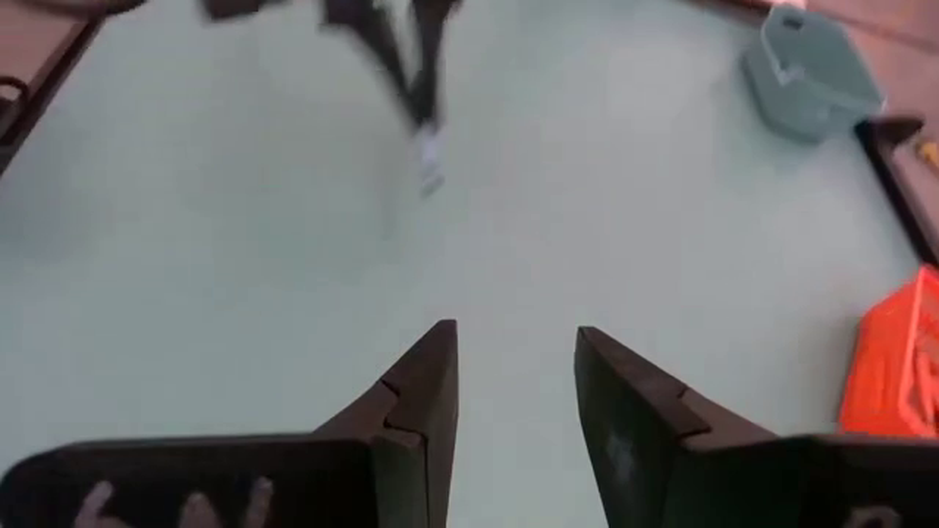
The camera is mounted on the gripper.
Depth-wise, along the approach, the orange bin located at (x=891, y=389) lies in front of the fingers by 17.4 cm.
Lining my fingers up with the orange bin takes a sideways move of 27.0 cm to the right.
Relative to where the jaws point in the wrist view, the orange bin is 13.4 cm down.
